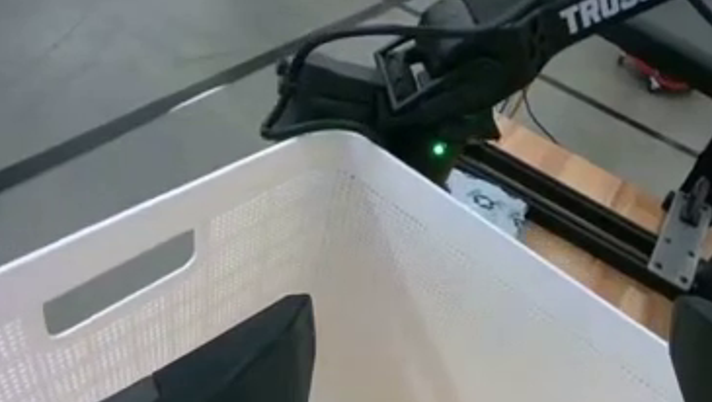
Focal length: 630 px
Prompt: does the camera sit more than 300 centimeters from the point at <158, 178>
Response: no

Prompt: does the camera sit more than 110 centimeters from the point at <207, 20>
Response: yes

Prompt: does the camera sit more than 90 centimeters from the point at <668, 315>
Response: no

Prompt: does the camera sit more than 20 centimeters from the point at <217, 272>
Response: yes

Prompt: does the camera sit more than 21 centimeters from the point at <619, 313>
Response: yes

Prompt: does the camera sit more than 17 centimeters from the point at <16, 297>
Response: yes

